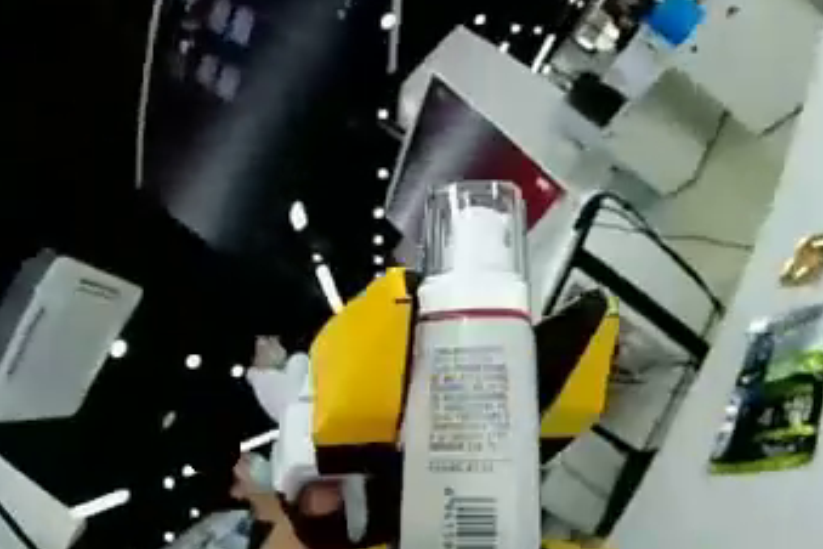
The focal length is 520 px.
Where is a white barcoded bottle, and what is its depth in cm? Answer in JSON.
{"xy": [472, 409], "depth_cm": 10.9}
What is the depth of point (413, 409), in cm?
11.0
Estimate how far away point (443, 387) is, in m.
0.111
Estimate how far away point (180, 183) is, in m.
0.769
